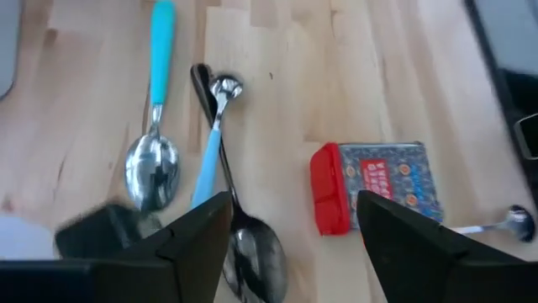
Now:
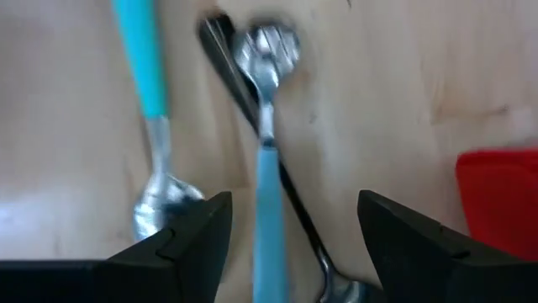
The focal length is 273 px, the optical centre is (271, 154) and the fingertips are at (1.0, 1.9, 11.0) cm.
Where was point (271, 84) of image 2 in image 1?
[223, 104]
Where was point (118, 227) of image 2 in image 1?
[111, 162]
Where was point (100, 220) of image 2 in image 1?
[100, 155]
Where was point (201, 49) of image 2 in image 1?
[190, 79]
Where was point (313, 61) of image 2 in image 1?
[248, 99]
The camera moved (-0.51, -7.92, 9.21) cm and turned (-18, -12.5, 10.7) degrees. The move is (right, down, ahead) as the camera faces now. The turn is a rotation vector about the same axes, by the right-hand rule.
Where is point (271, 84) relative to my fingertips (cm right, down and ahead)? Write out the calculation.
In image 1: (223, 104)
Lens distortion: small
Corrected for the turn = (223, 104) rotated by (18, 12.5, -10.7) degrees = (263, 14)
Parallax in y = 14 - 84 = -70 px
Pixels from centre = 14 - 154 = -140 px
Depth = (focal length * move down - pixels from centre * move ahead) / parallax = (273 * (-7.92) - (-140) * 9.21) / (-70) = (-2162.16 - (-1289.4)) / (-70) = -872.76 / (-70) = 12.5 cm
Right of the camera = (x - centre x) * depth / focal length = (271 - 271) * 12.5 / 273 = 0.0 cm
Down from the camera = (y - centre y) * depth / focal length = (84 - 154) * 12.5 / 273 = -3.2 cm
Offset = (right, down, depth) - fingertips = (0.0, -3.2, 12.5) - (1.0, 1.9, 11.0) = (-1.0, -5.1, 1.5) cm
Between the fingers? no
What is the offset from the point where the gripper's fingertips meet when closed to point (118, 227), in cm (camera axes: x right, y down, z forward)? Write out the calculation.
In image 1: (111, 162)
Lens distortion: small
Corrected for the turn = (111, 162) rotated by (18, 12.5, -10.7) degrees = (176, 101)
Parallax in y = 101 - 227 = -126 px
Pixels from centre = 101 - 154 = -53 px
Depth = (focal length * move down - pixels from centre * move ahead) / parallax = (273 * (-7.92) - (-53) * 9.21) / (-126) = (-2162.16 - (-488.13)) / (-126) = -1674.03 / (-126) = 13.3 cm
Right of the camera = (x - centre x) * depth / focal length = (118 - 271) * 13.3 / 273 = -7.5 cm
Down from the camera = (y - centre y) * depth / focal length = (227 - 154) * 13.3 / 273 = 3.6 cm
Offset = (right, down, depth) - fingertips = (-7.5, 3.6, 13.3) - (1.0, 1.9, 11.0) = (-8.5, 1.7, 2.3) cm
Between the fingers? no
